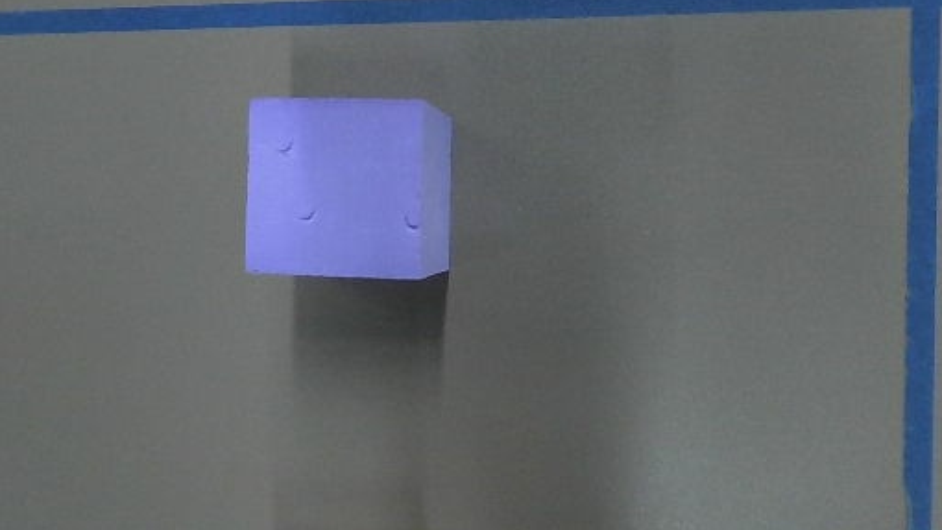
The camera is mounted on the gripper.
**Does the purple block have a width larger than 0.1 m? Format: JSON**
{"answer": false}

